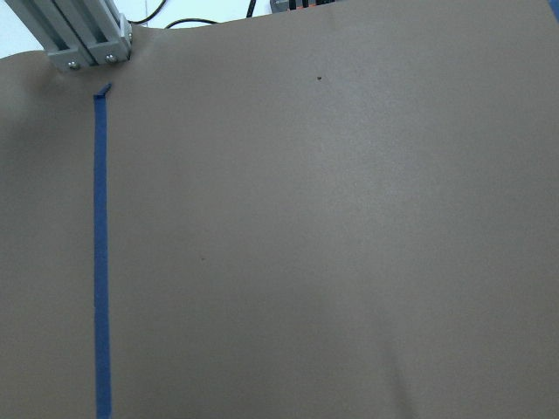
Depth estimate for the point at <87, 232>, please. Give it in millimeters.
302 mm.
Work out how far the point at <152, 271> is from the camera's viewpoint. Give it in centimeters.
28.9 cm.
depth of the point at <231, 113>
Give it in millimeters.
333 mm.
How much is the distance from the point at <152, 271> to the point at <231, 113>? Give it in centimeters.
14.1 cm.
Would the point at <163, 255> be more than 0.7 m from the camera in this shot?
Nope.
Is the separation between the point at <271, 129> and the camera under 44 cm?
Yep.
